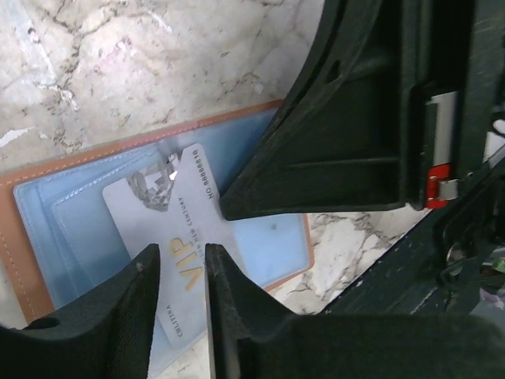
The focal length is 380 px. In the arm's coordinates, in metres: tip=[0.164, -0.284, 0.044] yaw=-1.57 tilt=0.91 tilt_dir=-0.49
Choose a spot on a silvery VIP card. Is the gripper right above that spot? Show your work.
Silvery VIP card: pixel (162, 200)
Spot straight below the gripper: (148, 237)
Offset right in the image ≈ 0.008 m
Offset up in the image ≈ 0.017 m
Image right, in the arm's axes = (cos(yaw), sin(yaw)) = (cos(-1.57), sin(-1.57)) = (0.001, -1.000)
Image up, in the arm's axes = (-sin(yaw), cos(yaw)) = (1.000, 0.001)
Move = offset right * image right + offset up * image up = 0.008 * (0.001, -1.000) + 0.017 * (1.000, 0.001) = (0.017, -0.008) m
Target = tip + move = (0.164, -0.284) + (0.017, -0.008) = (0.181, -0.292) m
Length of the move = sqrt(0.017^2 + (-0.008)^2) = 0.019 m
Lined up (within 0.02 m)? 0.019 < 0.02, so yes
